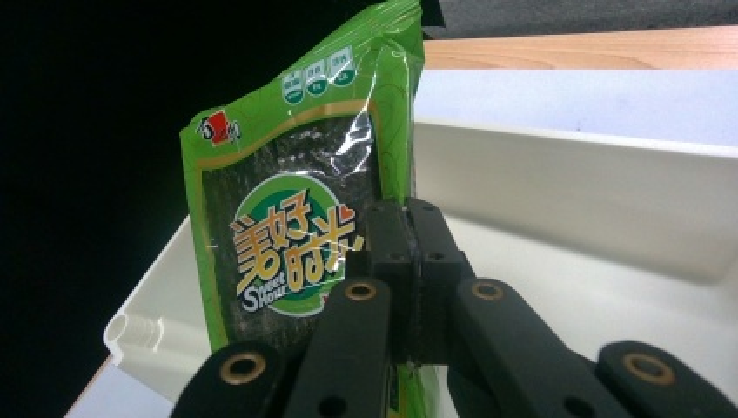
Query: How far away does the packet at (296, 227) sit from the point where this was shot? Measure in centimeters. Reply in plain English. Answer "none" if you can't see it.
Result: The camera is 13.2 cm from the packet at (296, 227).
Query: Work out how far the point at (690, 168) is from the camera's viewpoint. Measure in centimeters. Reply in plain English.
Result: Somewhere near 13.5 cm.
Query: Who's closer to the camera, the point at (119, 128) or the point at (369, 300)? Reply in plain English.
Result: The point at (369, 300), I think.
